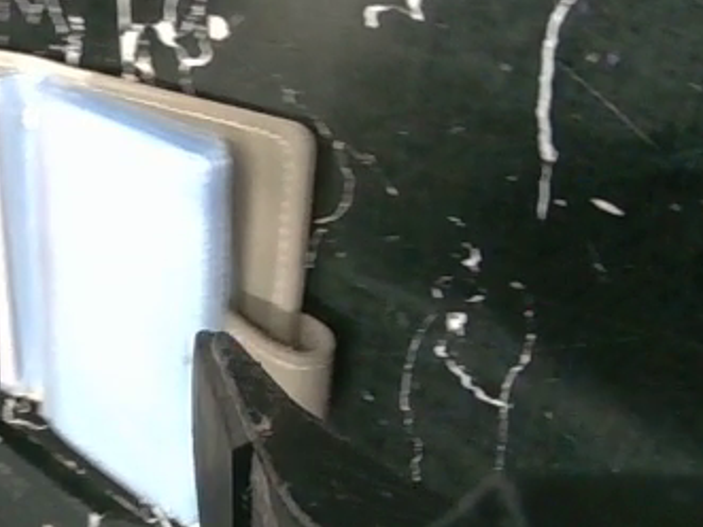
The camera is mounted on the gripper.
Q1. With point column 410, row 513 as zero, what's the depth of point column 247, row 66?
A1. approximately 0.105m

Q2. Need depth of point column 330, row 489 from the camera.
A2. approximately 0.084m

Q3. I want to know how far point column 389, row 66 is from the camera.
A3. approximately 0.166m

